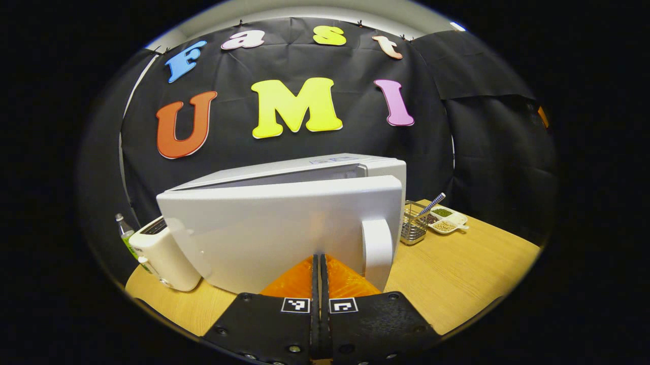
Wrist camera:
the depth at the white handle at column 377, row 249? ~11 cm
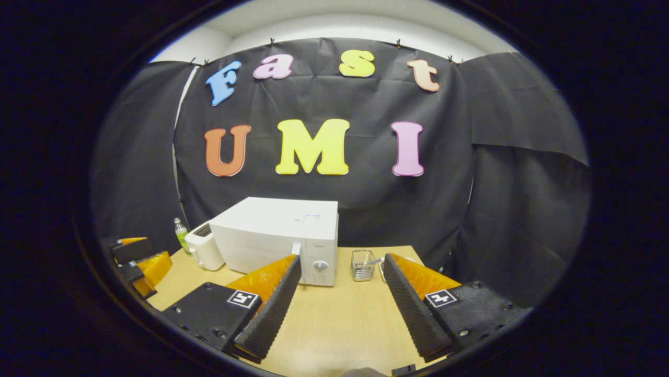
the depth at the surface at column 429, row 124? ~72 cm
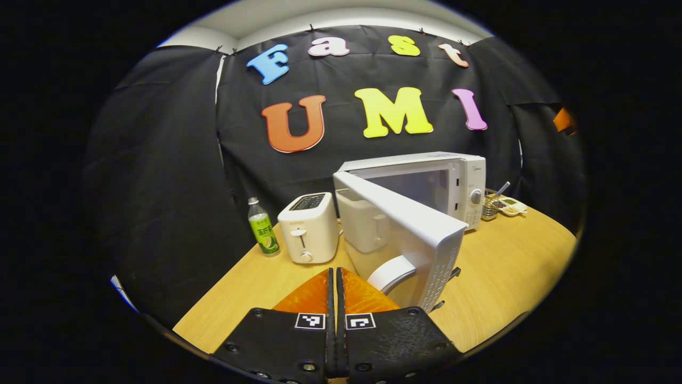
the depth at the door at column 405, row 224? ~12 cm
